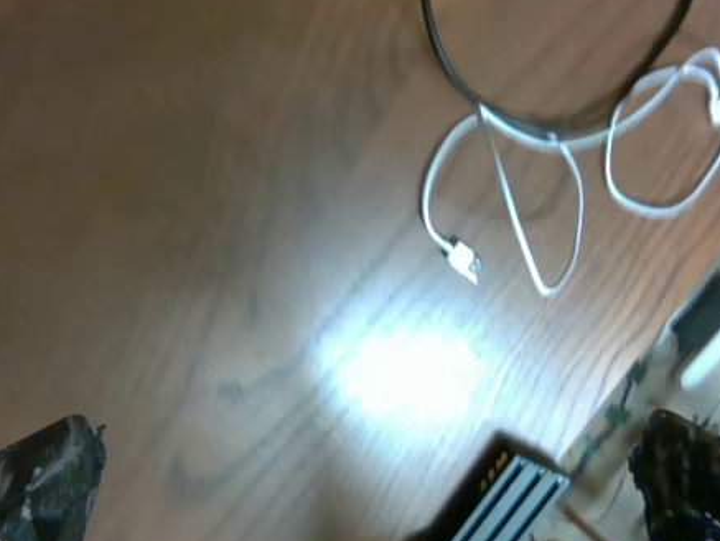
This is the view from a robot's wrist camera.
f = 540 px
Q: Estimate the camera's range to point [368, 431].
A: 36.7 cm.
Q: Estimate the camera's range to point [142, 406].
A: 32.3 cm.
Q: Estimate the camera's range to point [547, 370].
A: 38.7 cm.
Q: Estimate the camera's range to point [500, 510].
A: 38.7 cm.
